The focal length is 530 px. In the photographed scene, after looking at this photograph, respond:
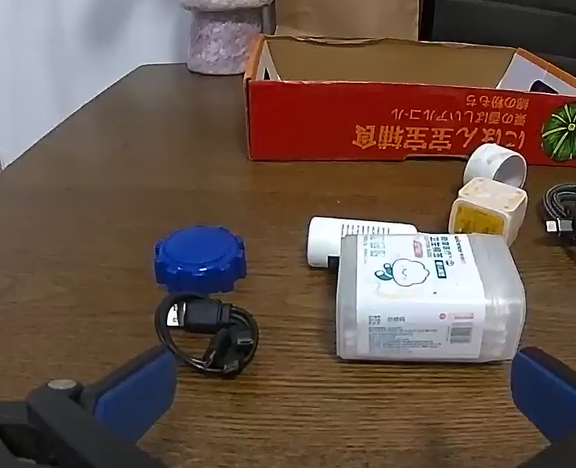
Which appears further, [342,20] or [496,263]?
[342,20]

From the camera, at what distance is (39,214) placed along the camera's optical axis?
0.359 m

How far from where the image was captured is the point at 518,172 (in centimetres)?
35.7

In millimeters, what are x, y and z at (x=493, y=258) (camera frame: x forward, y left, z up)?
(229, -94, -12)

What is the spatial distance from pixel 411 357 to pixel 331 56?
45.9 centimetres

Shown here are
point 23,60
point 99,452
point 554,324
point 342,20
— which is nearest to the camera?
point 99,452

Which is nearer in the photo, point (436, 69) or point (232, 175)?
point (232, 175)

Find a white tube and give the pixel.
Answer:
(338, 230)

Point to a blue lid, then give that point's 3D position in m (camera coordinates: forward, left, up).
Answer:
[199,254], at (0.282, 0.048, -0.011)

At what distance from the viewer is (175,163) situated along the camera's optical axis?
1.425ft

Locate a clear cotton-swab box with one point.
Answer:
[429,297]

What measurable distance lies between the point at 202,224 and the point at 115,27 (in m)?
0.583

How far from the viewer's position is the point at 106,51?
797mm

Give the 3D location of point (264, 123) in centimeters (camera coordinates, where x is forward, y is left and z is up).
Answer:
(41.3, 1.9, 8.7)

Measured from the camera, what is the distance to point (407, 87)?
39.4 cm

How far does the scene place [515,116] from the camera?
40.7cm

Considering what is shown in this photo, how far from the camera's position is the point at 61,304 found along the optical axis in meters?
0.273

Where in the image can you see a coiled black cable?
(207, 334)

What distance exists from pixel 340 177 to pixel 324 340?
0.603ft

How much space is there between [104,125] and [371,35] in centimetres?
37.3

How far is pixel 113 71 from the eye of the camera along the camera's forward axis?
81.3cm
